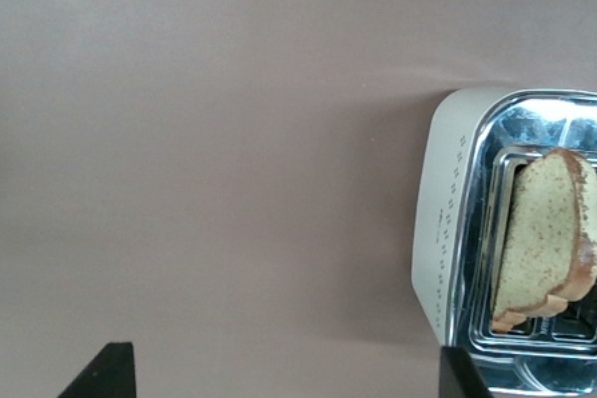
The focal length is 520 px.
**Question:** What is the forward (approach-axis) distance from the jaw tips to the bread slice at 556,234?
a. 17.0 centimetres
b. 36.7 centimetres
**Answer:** a

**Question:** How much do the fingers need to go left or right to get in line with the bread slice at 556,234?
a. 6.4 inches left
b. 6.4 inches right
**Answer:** b

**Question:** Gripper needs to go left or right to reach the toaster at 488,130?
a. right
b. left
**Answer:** a

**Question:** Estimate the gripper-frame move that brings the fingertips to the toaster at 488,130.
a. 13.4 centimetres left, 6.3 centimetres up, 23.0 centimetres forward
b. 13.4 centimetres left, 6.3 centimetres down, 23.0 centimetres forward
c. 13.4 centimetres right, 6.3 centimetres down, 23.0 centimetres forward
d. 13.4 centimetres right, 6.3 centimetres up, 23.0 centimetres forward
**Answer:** d

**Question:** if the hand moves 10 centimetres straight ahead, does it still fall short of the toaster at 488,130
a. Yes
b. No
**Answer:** a

